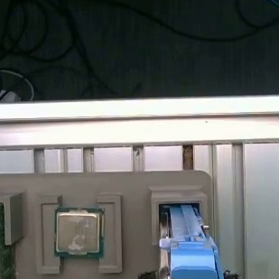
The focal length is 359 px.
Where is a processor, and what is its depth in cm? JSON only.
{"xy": [78, 231], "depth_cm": 26.6}
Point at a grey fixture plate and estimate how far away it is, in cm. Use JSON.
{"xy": [135, 184], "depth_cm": 27.8}
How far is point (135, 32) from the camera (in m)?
1.073
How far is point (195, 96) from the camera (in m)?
1.079
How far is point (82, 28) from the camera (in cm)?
107.4
